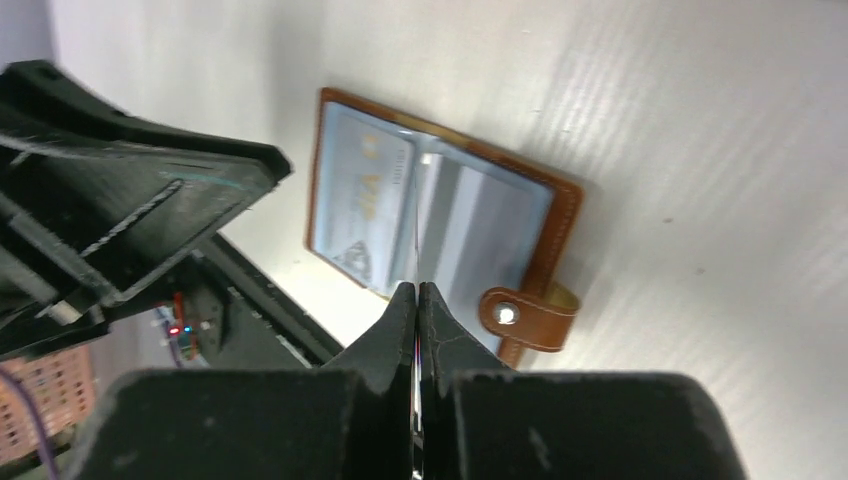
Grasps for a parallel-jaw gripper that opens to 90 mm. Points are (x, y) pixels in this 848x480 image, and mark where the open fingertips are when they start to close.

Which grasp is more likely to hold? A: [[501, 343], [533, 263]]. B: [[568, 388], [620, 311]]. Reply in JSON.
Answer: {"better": "A", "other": "misses"}

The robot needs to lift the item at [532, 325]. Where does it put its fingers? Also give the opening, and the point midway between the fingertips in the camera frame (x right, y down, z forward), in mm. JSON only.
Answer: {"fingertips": [[513, 352], [546, 268]], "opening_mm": 43, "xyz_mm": [44, 29, 177]}

